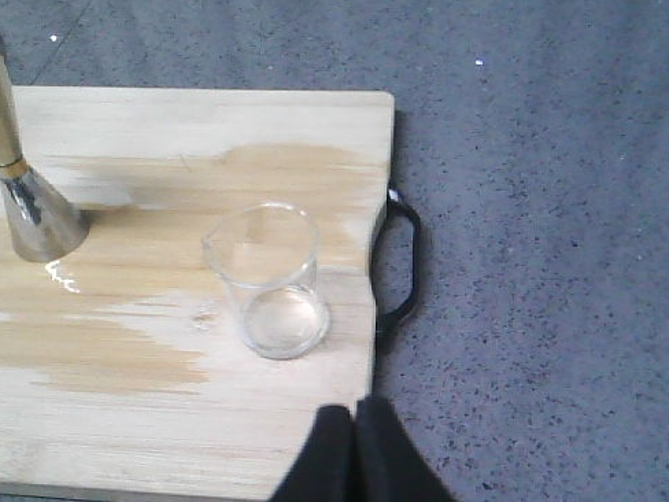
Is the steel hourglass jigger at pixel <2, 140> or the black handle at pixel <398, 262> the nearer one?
the steel hourglass jigger
